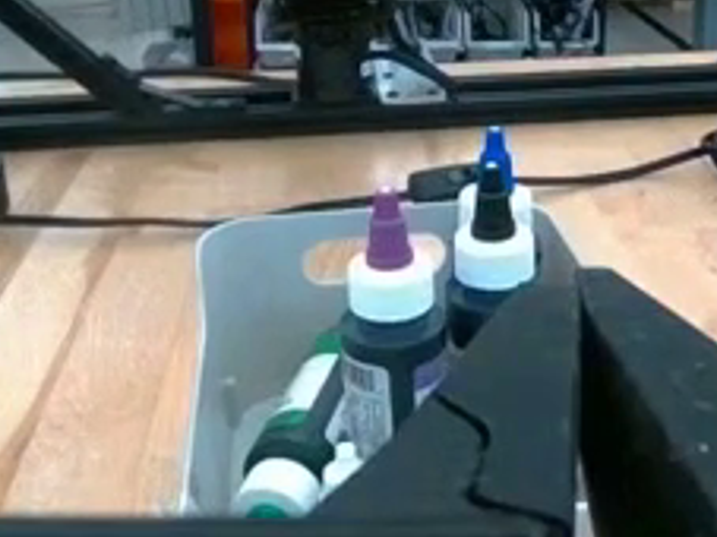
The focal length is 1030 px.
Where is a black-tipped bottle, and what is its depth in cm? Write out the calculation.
Position in the image: (491, 241)
Edge pixels: (452, 252), (534, 259)
Size in pixels = sqrt((534 - 452)**2 + (259 - 252)**2) = 82 px
True size ~ 2.7 cm
Distance = focal length * true size / size in pixels = 1030 * 2.7 / 82 = 33.9 cm
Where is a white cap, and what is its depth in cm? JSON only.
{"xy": [282, 488], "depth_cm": 32.7}
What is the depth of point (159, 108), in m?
0.737
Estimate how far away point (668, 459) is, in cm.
7.1
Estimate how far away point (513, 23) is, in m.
2.320
